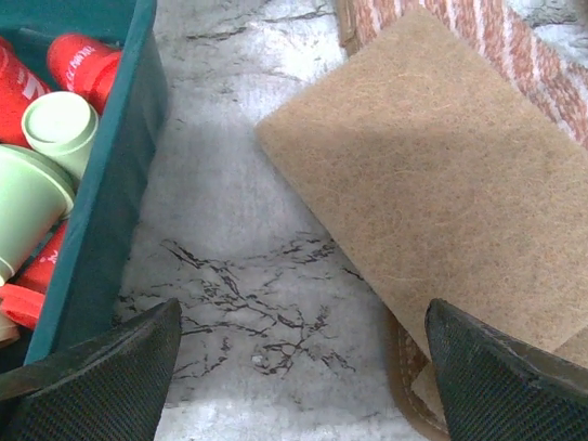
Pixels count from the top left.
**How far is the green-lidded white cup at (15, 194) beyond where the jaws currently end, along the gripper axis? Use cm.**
2.3

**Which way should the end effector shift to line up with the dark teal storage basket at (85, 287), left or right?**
left

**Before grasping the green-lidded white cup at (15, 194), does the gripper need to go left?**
Yes

